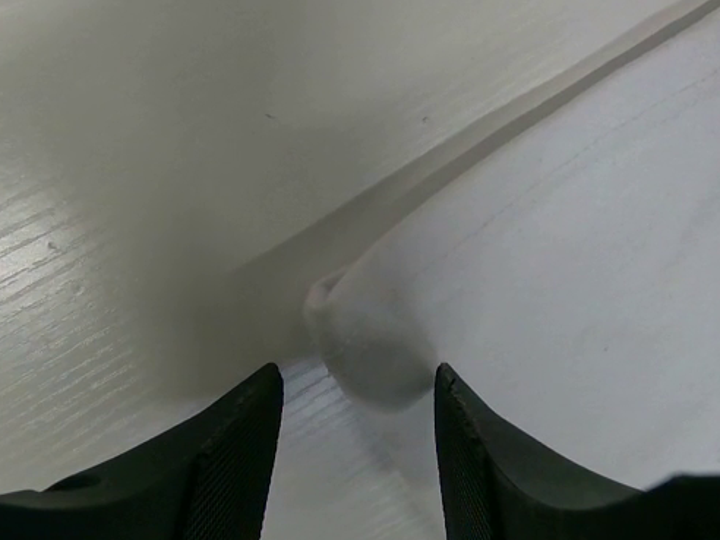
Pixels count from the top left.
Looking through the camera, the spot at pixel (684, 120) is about six inches away.
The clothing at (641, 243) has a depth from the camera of seven inches.
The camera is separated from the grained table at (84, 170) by five inches.
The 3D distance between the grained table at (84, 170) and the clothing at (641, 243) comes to six inches.
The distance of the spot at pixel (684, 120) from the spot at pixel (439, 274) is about three inches.
